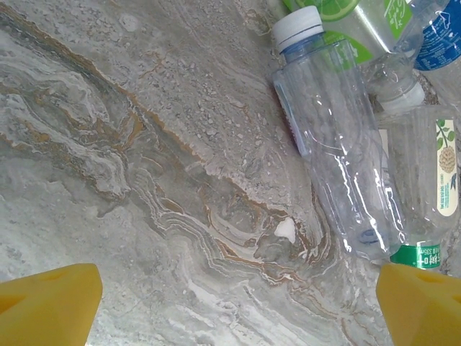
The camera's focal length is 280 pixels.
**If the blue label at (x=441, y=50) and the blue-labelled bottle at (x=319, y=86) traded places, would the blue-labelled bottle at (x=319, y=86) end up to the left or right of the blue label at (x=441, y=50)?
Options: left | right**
right

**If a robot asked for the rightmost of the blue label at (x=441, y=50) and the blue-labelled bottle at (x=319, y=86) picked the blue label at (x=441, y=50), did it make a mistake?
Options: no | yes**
no

